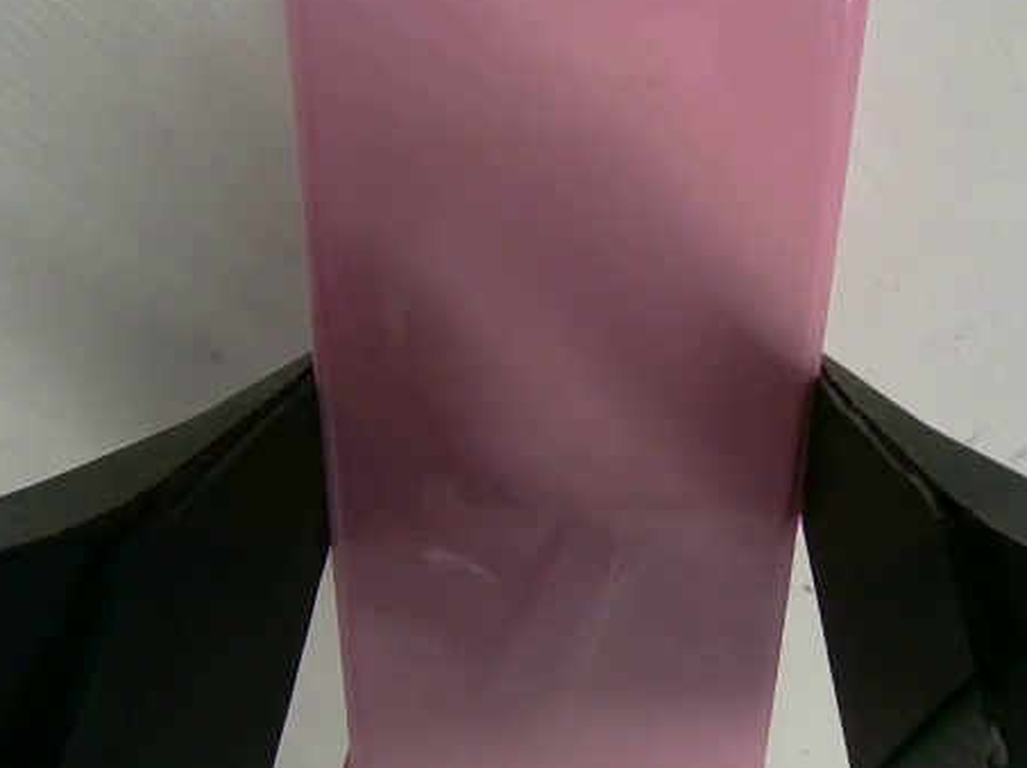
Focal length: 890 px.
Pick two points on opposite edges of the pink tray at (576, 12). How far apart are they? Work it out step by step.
Real size ~ 7.0 cm
Edge pixels: (313, 286), (828, 286)
Size in the image = 828 - 313 = 515 px
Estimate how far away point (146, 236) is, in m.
0.195
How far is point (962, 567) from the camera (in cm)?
7.7
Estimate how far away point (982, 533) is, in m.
0.076
